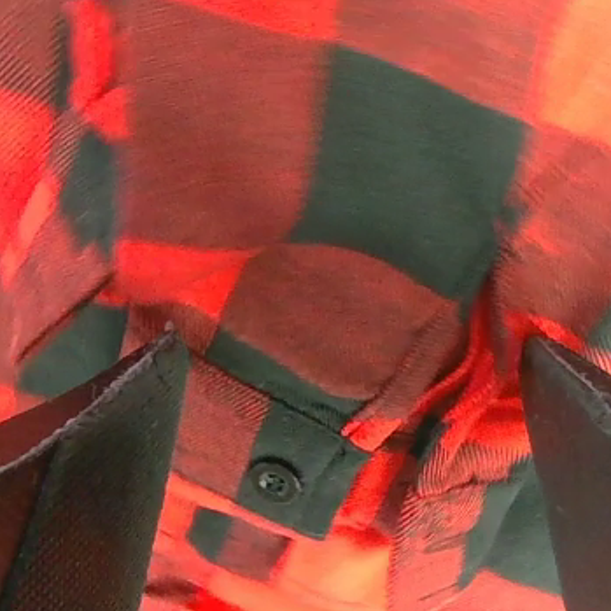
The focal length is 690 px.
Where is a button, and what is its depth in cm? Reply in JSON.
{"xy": [275, 480], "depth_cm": 15.8}
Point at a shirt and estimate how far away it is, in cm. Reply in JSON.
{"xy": [372, 112], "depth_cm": 12.4}
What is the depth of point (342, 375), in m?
0.15
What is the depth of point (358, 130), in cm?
12.6
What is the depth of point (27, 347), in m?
0.15
